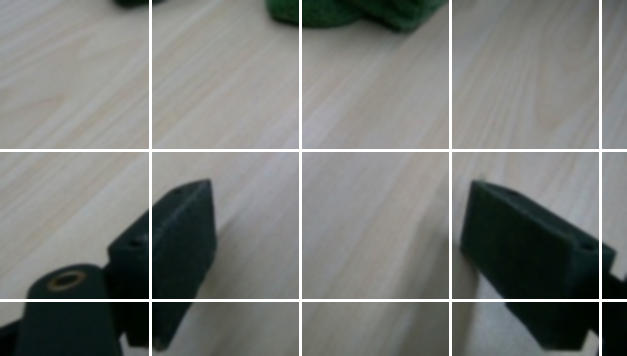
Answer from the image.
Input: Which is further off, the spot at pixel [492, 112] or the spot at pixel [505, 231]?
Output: the spot at pixel [492, 112]
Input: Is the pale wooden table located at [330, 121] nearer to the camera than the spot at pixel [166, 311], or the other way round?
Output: the spot at pixel [166, 311]
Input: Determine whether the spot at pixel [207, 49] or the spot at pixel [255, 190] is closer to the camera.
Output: the spot at pixel [255, 190]
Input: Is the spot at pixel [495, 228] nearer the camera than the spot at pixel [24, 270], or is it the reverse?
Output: the spot at pixel [495, 228]
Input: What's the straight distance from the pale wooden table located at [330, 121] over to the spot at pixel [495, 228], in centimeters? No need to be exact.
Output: approximately 7 cm
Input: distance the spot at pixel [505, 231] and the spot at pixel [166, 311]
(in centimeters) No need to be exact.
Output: approximately 7 cm
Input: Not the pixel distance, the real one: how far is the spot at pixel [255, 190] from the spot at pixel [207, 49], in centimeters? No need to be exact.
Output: approximately 8 cm
